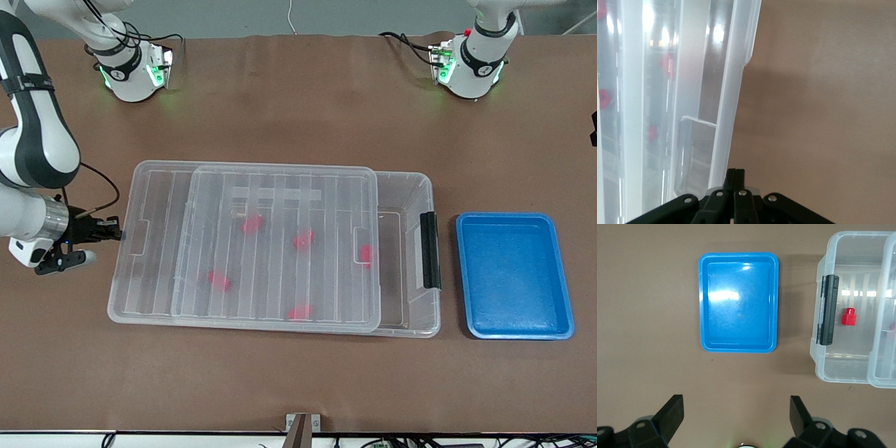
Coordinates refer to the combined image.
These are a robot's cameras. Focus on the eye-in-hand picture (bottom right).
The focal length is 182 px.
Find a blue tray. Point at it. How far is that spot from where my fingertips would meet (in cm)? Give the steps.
Where the fingertips would meet: at (736, 406), depth: about 16.4 cm
Blue tray: at (738, 301), depth: about 63.3 cm
Forward = object depth - fingertip depth = 63.3 - 16.4 = 46.9 cm
Right of the fingertips: about -2.3 cm
Down from the fingertips: about -18.9 cm
Total distance = sqrt(forward^2 + right^2 + down^2) = sqrt(46.9^2 + (-2.3)^2 + (-18.9)^2) = 50.6 cm
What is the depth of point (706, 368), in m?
0.681
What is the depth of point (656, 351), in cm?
68.0
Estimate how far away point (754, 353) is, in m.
0.661
